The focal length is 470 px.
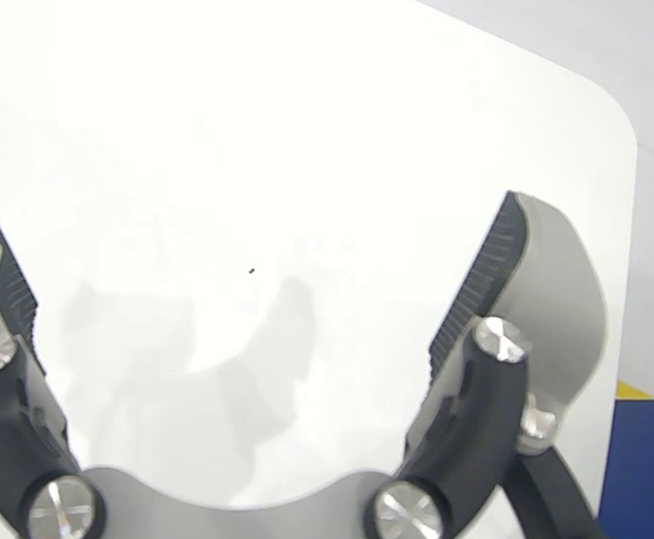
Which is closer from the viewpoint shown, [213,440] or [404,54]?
[213,440]

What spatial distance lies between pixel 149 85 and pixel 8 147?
10.0 cm

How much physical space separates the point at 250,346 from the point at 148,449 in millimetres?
75

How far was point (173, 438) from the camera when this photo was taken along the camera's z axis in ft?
0.807

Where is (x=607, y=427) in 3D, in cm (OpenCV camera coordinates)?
(16.7, 9.2, 32.5)

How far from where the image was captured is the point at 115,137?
0.887 ft

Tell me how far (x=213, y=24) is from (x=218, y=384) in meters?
0.246

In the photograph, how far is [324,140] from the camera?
31.6cm

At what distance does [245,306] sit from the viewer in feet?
0.897

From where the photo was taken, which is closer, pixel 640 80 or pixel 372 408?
pixel 372 408

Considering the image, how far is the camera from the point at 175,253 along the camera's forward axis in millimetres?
268

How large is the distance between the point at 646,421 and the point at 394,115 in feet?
0.825

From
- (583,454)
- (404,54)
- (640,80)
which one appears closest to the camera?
(583,454)

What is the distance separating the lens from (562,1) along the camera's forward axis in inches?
57.76

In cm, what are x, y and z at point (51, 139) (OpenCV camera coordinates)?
(-16.4, -7.9, 25.7)

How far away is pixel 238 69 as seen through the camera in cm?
31.0

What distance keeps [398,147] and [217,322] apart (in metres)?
0.173

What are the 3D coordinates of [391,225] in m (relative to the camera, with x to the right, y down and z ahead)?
(0.045, -0.031, 0.316)

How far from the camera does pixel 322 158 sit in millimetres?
312

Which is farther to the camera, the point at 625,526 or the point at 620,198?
the point at 620,198

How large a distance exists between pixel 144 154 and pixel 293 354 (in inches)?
5.92

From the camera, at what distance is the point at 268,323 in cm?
27.6

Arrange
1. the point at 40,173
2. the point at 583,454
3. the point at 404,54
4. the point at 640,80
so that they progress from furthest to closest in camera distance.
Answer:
the point at 640,80 > the point at 404,54 > the point at 583,454 > the point at 40,173
